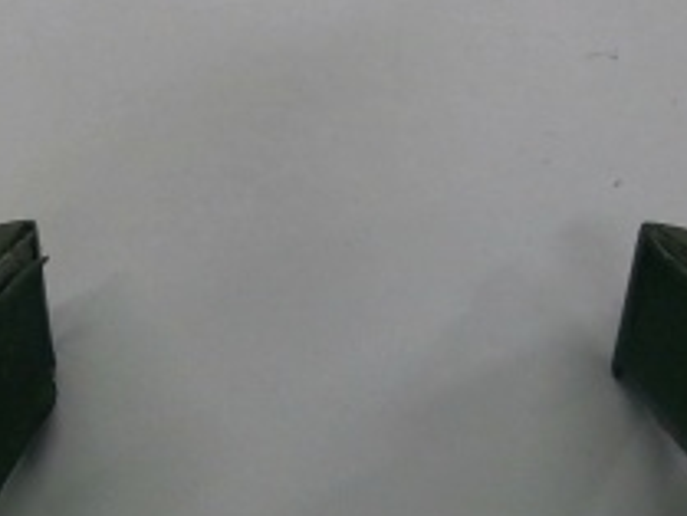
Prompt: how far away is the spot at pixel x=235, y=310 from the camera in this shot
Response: The scene depth at the spot at pixel x=235, y=310 is 105 mm.

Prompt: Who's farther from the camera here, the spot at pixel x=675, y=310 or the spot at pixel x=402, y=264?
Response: Of the spot at pixel x=675, y=310 and the spot at pixel x=402, y=264, the one farther from the camera is the spot at pixel x=402, y=264.

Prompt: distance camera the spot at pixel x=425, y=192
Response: The distance between the camera and the spot at pixel x=425, y=192 comes out to 117 mm.

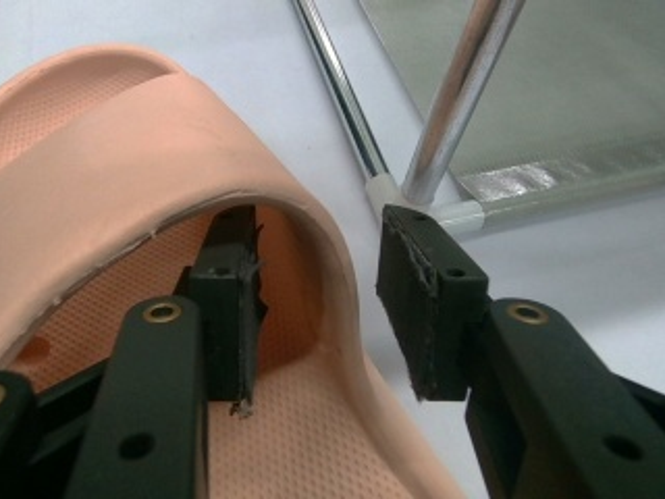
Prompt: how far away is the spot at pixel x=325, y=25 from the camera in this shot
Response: The scene depth at the spot at pixel x=325, y=25 is 225 mm.

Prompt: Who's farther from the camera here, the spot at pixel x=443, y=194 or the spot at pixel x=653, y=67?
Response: Of the spot at pixel x=443, y=194 and the spot at pixel x=653, y=67, the one farther from the camera is the spot at pixel x=653, y=67.

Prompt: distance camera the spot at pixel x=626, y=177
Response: The distance between the camera and the spot at pixel x=626, y=177 comes out to 180 mm.

